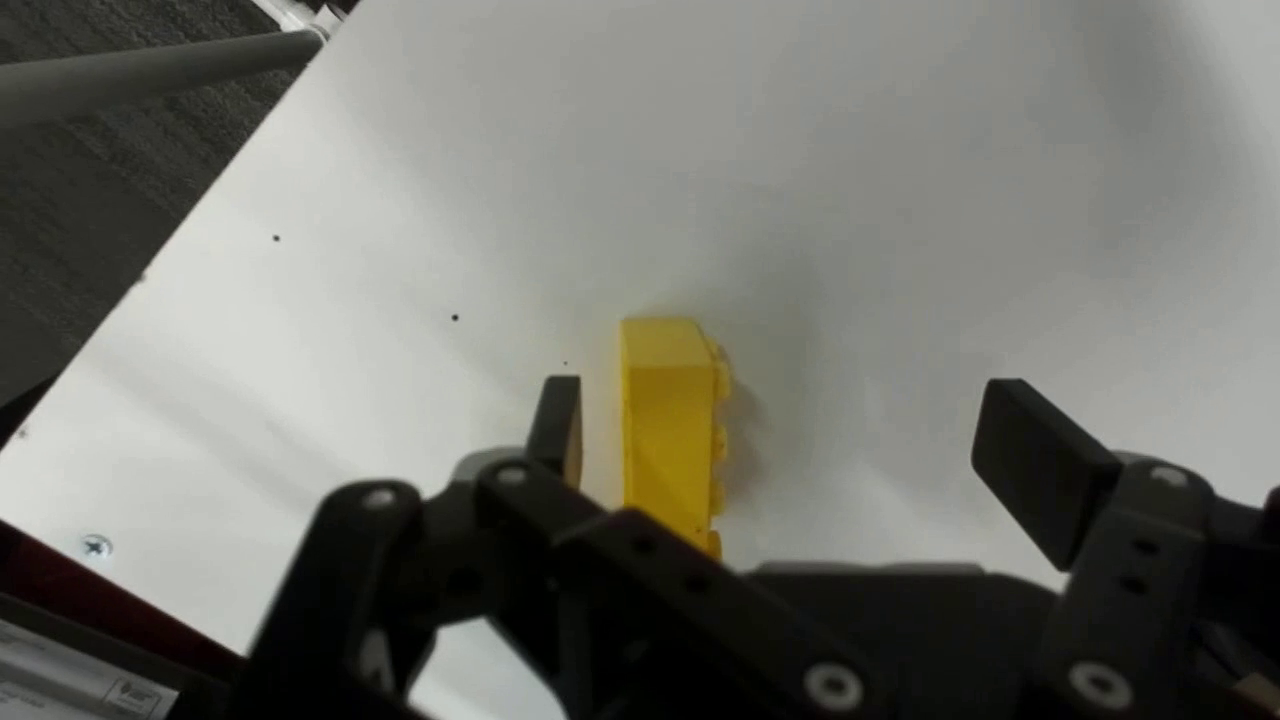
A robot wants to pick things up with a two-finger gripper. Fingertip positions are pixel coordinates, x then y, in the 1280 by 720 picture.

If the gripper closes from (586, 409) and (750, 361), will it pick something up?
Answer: Yes

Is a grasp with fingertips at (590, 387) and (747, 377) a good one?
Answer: Yes

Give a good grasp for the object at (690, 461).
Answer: [[579, 407], [755, 401]]

